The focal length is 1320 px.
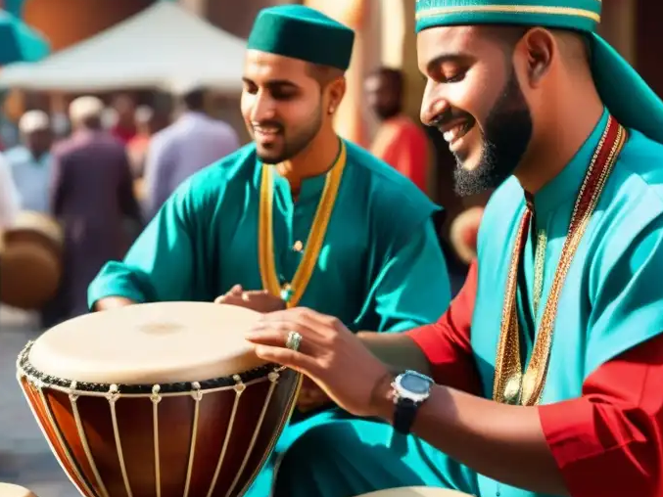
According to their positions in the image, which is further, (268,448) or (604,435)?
(268,448)

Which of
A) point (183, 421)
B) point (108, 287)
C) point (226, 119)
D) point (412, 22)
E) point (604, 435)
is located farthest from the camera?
point (226, 119)

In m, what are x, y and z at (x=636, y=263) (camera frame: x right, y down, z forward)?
(0.52, 0.03, 2.26)

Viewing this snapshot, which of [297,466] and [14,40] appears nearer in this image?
[297,466]

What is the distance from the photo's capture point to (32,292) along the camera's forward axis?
9.79m

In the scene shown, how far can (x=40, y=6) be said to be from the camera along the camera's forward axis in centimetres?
2151

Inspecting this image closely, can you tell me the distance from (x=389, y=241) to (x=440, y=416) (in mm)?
1370

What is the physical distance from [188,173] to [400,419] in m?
7.15

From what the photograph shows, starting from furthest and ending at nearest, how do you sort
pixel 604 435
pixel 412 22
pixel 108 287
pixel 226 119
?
pixel 226 119, pixel 412 22, pixel 108 287, pixel 604 435

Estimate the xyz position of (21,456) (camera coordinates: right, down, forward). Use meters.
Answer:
(-1.49, 1.00, 6.33)

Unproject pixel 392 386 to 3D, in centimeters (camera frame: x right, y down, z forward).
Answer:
(10, 24, 226)

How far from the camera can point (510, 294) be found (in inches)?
102

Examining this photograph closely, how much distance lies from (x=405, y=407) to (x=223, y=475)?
76 cm

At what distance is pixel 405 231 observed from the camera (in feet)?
11.7

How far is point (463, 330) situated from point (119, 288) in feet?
3.61

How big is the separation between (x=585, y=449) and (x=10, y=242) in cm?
799

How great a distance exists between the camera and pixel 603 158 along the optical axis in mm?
2428

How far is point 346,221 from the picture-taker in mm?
3584

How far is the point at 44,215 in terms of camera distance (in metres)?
10.4

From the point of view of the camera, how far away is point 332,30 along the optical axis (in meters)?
3.62

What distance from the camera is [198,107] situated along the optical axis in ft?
31.0

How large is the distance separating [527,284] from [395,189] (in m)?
1.07

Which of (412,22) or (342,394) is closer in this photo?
(342,394)
